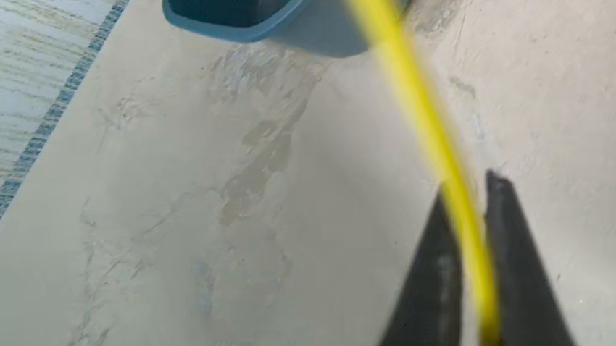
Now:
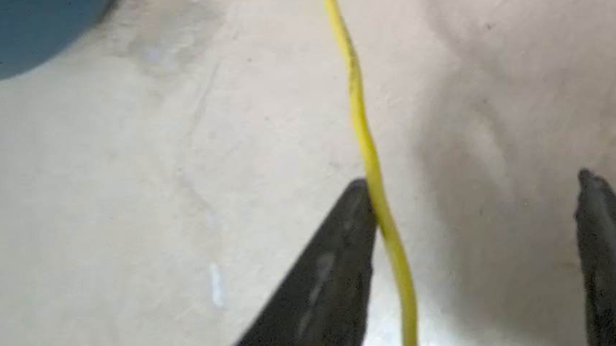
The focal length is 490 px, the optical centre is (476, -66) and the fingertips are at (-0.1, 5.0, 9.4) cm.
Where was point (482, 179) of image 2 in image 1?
[615, 15]
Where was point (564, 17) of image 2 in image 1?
out of view
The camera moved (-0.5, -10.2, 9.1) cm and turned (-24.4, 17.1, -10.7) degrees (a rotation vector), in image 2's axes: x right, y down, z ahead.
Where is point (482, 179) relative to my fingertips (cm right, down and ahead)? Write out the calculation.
Same point in image 1: (615, 15)
Lens distortion: small
With the camera's turn undone = (615, 15) rotated by (24.4, -17.1, 10.7) degrees = (467, -186)
Disparity in y = -186 - 179 = -365 px
Pixels from centre = -186 - (-66) = -120 px
Depth = (focal length · move down - pixels from centre · move ahead) / disparity = (490 · (-10.2) - (-120) · 9.1) / (-365) = (-4998 - (-1092)) / (-365) = -3906 / (-365) = 10.7 cm
Right of the camera ≈ 0.1 cm
Down from the camera ≈ 5.0 cm
Offset = (right, down, depth) - fingertips = (0.1, 5.0, 10.7) - (-0.1, 5.0, 9.4) = (0.2, 0.0, 1.3) cm
Is that point where the fingertips would close? maybe
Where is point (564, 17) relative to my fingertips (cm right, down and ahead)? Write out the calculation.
Same point in image 1: out of view, so can't triangulate
Depth ≈ 11.2 cm
Right of the camera = (x - centre x) · depth / focal length = (564 - 476) · 11.2 / 490 = 2.0 cm
Down from the camera = (y - centre y) · depth / focal length = (17 - (-66)) · 11.2 / 490 = 1.9 cm
Offset = (right, down, depth) - fingertips = (2.0, 1.9, 11.2) - (-0.1, 5.0, 9.4) = (2.1, -3.1, 1.8) cm
Is that point where the fingertips would close? no
